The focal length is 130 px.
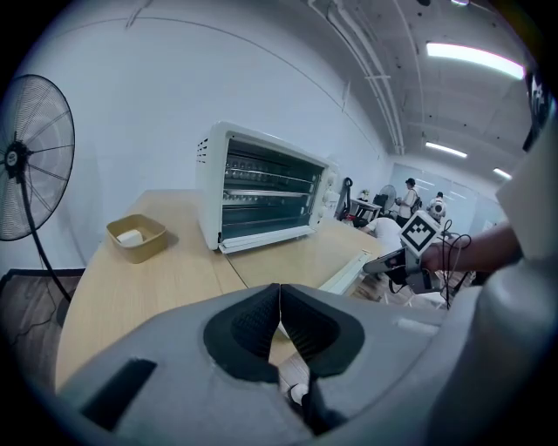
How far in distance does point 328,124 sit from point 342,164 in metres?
0.752

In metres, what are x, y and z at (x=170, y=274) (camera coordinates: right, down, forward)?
(-0.206, 0.103, 0.198)

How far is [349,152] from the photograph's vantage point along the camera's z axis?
6.723 ft

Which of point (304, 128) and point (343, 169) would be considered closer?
point (304, 128)

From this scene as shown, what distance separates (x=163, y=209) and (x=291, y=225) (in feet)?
1.726

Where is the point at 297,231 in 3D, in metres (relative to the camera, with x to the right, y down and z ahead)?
(0.061, 0.034, 0.420)

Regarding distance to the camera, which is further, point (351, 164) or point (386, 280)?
point (351, 164)

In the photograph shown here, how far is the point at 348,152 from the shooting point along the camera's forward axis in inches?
79.55

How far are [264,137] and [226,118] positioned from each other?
967 millimetres

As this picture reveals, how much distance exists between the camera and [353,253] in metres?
0.413

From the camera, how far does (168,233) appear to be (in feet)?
1.016

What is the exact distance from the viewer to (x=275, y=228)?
397 millimetres

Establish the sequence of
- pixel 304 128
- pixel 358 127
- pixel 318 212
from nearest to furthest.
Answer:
pixel 318 212
pixel 304 128
pixel 358 127

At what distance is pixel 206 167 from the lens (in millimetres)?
225

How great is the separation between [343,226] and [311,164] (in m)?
0.463

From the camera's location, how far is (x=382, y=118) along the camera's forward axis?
2.521 m

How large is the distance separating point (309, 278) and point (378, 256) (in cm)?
34.9

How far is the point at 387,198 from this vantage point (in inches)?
123.09

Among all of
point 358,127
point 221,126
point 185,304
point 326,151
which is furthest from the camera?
point 358,127

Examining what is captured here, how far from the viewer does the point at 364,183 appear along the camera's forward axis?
9.590 ft

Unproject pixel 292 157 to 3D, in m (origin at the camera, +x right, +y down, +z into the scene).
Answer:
(0.035, -0.165, 0.320)

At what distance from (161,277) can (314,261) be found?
34.7cm

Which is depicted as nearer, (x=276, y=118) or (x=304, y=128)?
(x=276, y=118)
